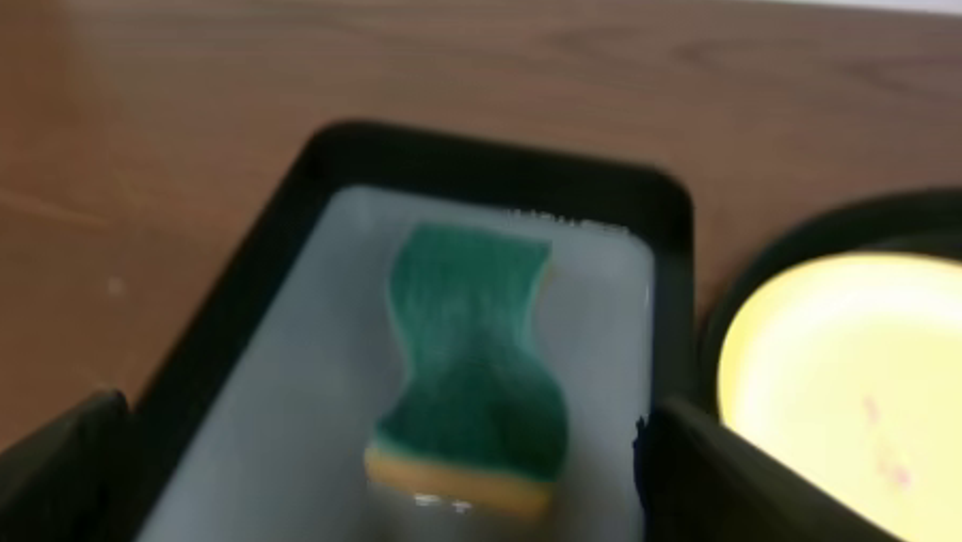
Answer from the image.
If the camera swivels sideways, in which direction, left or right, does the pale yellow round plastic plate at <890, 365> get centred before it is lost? Right.
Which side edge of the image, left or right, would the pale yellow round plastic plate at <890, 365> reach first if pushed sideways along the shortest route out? Right.
